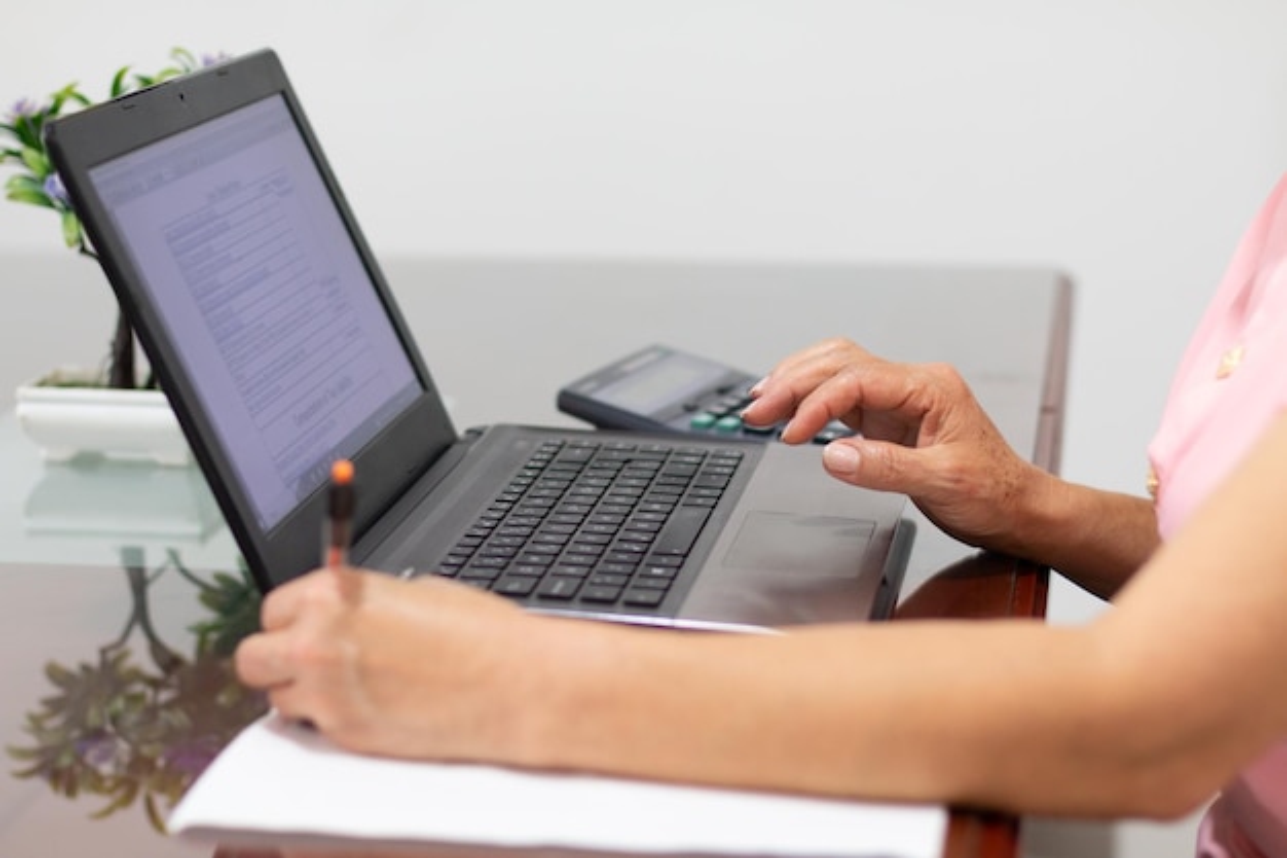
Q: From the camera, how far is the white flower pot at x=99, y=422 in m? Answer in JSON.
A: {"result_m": 1.51}
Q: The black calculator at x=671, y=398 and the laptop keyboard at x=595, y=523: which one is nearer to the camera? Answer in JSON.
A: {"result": "laptop keyboard"}
